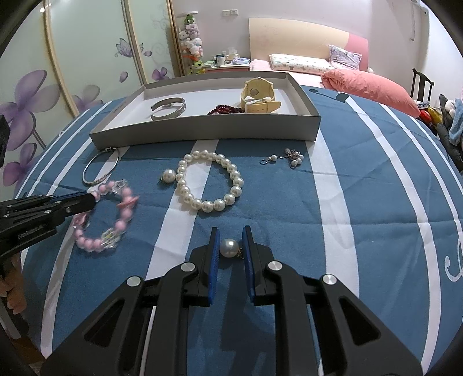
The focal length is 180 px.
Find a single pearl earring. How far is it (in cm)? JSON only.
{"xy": [229, 247], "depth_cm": 11.5}
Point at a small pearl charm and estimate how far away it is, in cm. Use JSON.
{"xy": [289, 158], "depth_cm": 17.7}
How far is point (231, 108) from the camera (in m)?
0.239
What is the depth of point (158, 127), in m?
0.194
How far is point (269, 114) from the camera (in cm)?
17.3
